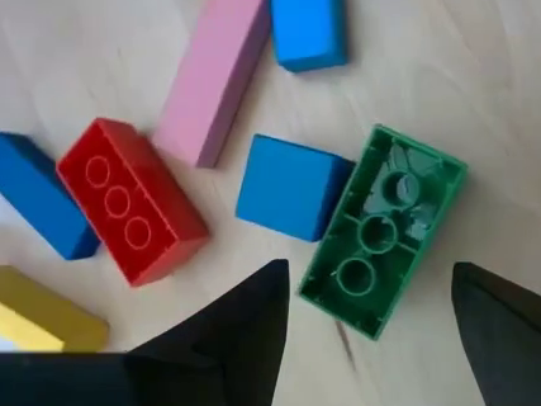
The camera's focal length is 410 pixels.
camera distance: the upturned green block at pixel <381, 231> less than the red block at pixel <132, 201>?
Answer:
Yes
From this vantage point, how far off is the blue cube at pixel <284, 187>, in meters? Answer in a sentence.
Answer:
Seen from the camera, the blue cube at pixel <284, 187> lies at a depth of 0.136 meters.
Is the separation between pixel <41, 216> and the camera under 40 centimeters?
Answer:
Yes
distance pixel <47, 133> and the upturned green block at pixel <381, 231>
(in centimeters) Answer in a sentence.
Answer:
Pixel <47, 133> and the upturned green block at pixel <381, 231> are 17.8 centimeters apart.
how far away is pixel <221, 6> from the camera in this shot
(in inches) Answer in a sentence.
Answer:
Pixel <221, 6> sits 6.4 inches from the camera.
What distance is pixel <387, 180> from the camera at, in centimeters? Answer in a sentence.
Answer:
Pixel <387, 180> has a depth from the camera of 12.8 centimeters.
